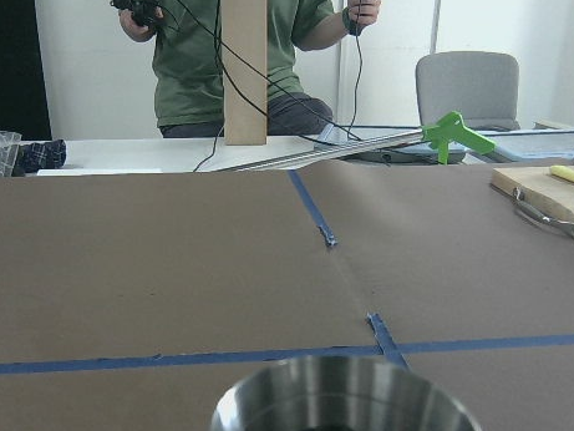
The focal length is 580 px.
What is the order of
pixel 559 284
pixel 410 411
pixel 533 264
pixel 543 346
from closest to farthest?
pixel 410 411 < pixel 543 346 < pixel 559 284 < pixel 533 264

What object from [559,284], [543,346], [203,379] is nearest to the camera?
[203,379]

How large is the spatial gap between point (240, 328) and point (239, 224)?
184 millimetres

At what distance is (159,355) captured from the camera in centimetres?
32.6

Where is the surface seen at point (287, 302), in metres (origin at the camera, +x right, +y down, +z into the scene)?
(0.000, 0.059, 0.390)

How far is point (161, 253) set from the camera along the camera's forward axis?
46.4cm

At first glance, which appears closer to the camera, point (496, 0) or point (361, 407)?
point (361, 407)

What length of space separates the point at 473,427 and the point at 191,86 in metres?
1.53

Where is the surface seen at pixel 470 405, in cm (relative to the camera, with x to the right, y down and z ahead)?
(9.1, 9.5, 29.0)

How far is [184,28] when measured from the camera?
1.56 m

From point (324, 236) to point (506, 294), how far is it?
0.16 m

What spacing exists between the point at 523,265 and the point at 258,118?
884 millimetres

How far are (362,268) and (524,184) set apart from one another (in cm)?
24.8

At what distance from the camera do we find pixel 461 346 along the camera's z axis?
0.34m

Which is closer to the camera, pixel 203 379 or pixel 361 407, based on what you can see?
pixel 361 407

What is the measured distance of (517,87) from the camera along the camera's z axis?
229.0 cm

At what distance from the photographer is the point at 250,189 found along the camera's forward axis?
63.4 cm

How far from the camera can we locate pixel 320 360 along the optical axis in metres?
0.12

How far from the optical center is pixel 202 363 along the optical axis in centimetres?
31.9

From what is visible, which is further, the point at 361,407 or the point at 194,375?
the point at 194,375

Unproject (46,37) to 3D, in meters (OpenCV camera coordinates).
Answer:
(-0.966, -0.714, 2.319)

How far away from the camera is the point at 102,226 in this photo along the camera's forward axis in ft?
1.71

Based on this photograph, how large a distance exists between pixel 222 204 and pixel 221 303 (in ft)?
0.69
